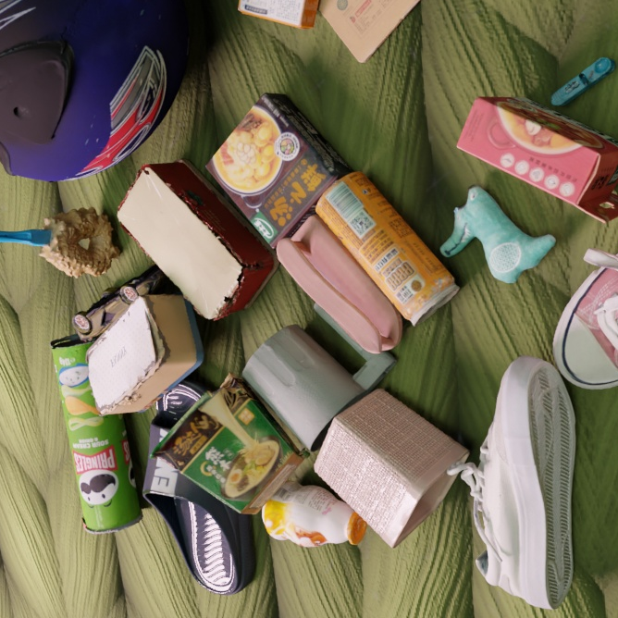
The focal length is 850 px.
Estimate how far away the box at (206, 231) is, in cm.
88.7
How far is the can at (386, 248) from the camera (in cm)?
78.2
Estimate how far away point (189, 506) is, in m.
0.918
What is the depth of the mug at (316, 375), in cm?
84.6
